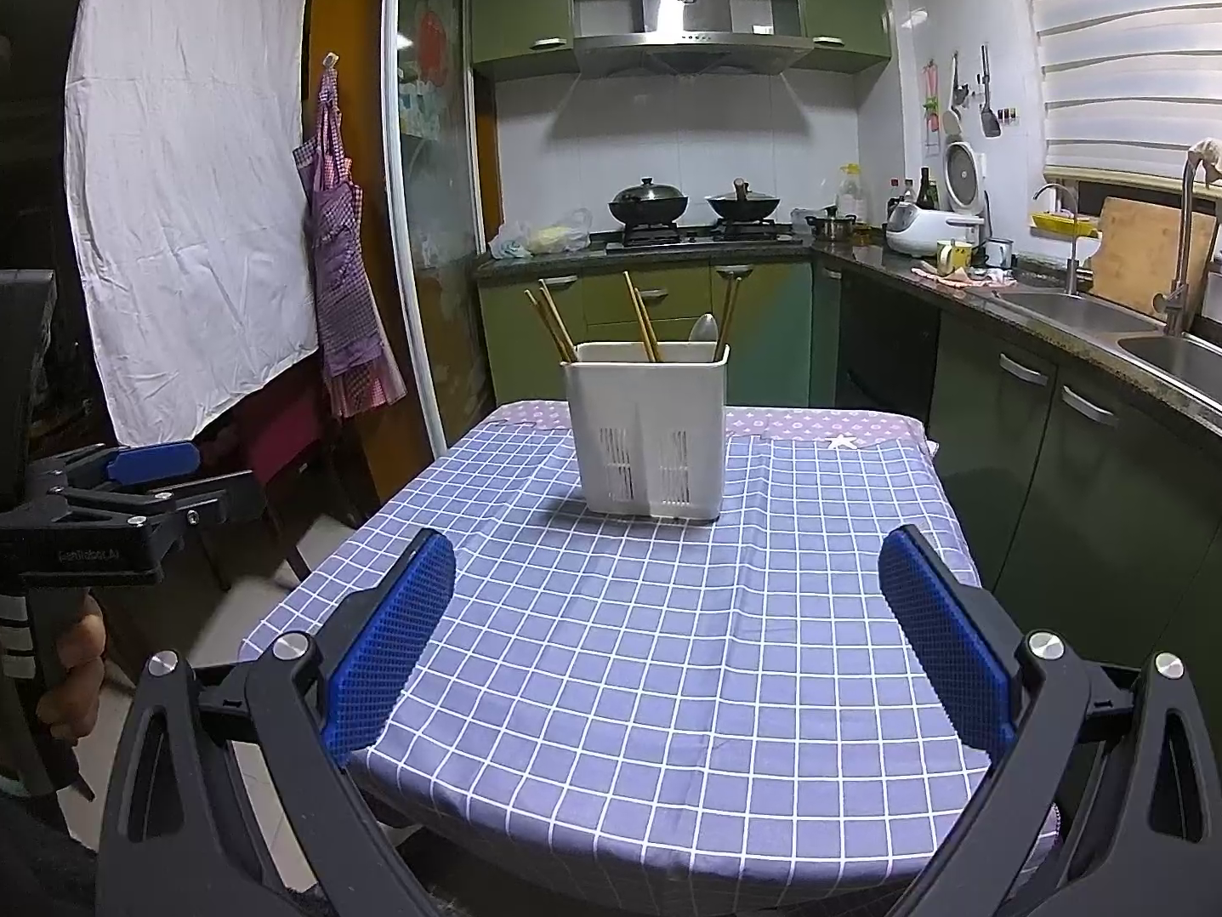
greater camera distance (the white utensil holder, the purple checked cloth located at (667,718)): The white utensil holder
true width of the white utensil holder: 13.8 cm
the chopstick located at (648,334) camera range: 49.5 cm
